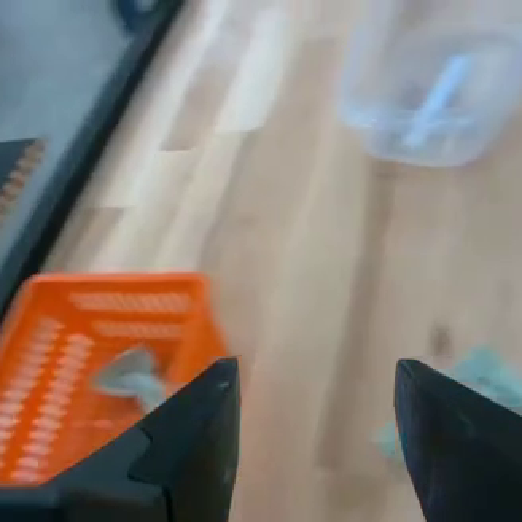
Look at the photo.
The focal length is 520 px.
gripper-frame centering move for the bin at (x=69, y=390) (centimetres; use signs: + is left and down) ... (12, 10)
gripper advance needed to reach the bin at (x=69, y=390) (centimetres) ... 16
